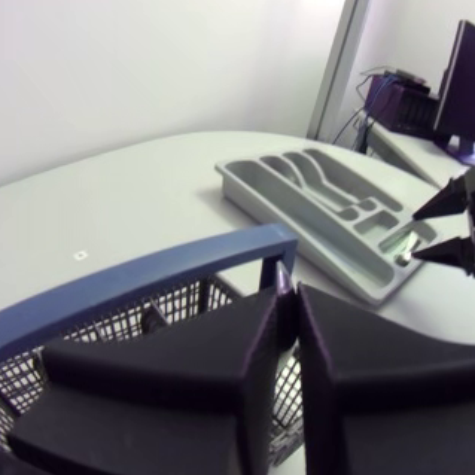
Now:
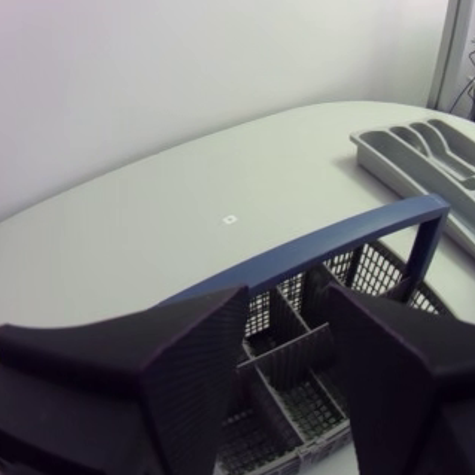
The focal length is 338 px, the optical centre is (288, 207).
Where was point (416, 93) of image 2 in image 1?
[296, 123]
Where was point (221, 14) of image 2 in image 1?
[93, 31]
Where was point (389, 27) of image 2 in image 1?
[272, 56]
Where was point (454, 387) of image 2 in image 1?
on the gripper
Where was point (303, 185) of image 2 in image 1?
[160, 218]
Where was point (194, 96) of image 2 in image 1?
[58, 119]
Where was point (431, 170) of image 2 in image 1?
[302, 201]
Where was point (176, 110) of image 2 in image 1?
[39, 135]
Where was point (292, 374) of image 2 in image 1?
hidden
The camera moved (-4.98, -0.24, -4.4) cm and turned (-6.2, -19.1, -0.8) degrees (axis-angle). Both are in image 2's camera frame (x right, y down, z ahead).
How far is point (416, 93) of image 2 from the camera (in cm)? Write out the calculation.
In image 1: (296, 123)
Lens distortion: too large to triangulate
Depth ≈ 124.3 cm
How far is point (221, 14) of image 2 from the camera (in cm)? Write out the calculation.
In image 1: (93, 31)
Lens distortion: too large to triangulate
Depth ≈ 59.3 cm
